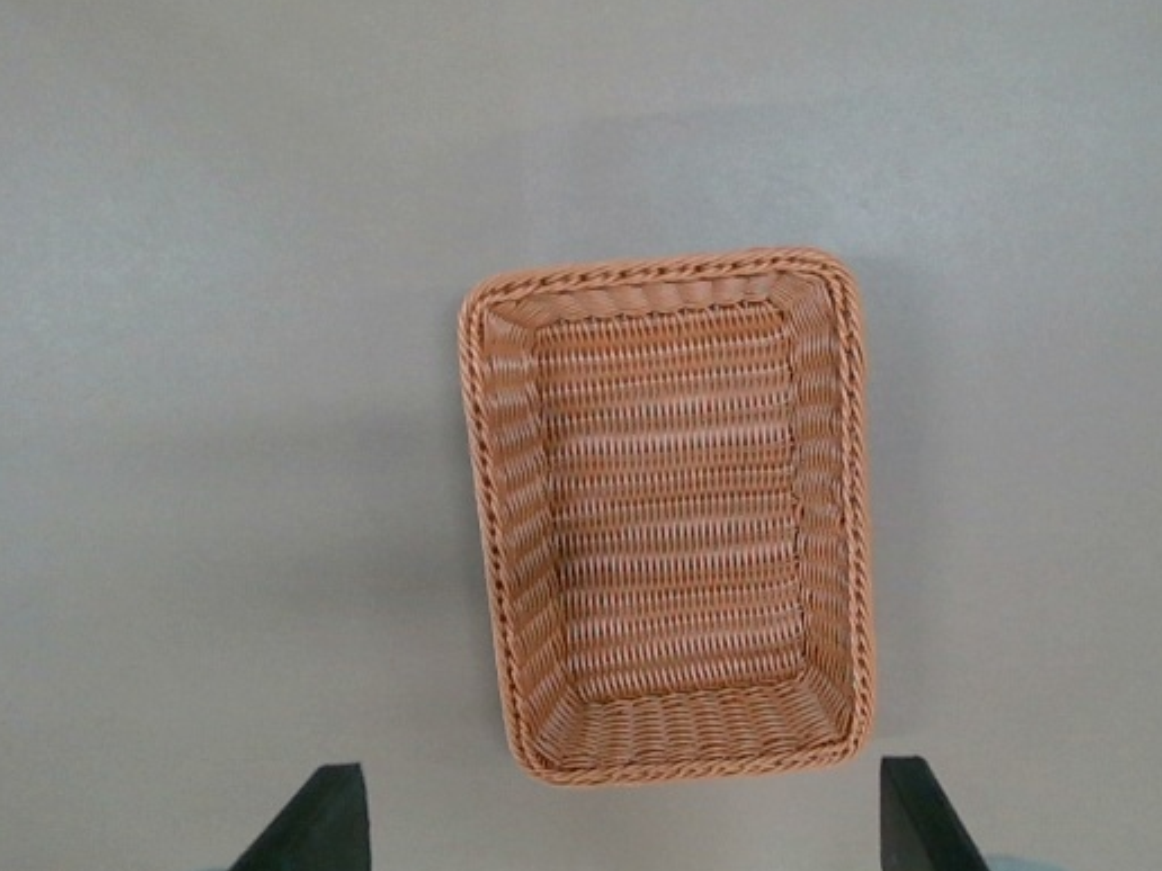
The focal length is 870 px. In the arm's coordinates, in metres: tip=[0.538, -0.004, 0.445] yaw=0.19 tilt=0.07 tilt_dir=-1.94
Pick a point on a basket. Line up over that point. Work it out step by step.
Basket: at (665, 408)
Going straight down, the gripper lands at: (685, 431)
Gap right in the picture ≈ -0.013 m
Gap up in the picture ≈ 0.017 m
Picture right, in the arm's axes = (cos(yaw), sin(yaw)) = (cos(0.19), sin(0.19)) = (0.982, 0.189)
Picture up, in the arm's axes = (-sin(yaw), cos(yaw)) = (-0.189, 0.982)
Move = gap right × picture right + gap up × picture up = -0.013 × (0.982, 0.189) + 0.017 × (-0.189, 0.982) = (-0.016, 0.014) m
Goal = tip + move = (0.538, -0.004) + (-0.016, 0.014) = (0.522, 0.010) m
Distance to move = √((-0.016)² + 0.014²) = 0.021 m
Already lined up (within 0.02 m)? 0.021 ≥ 0.02, so no
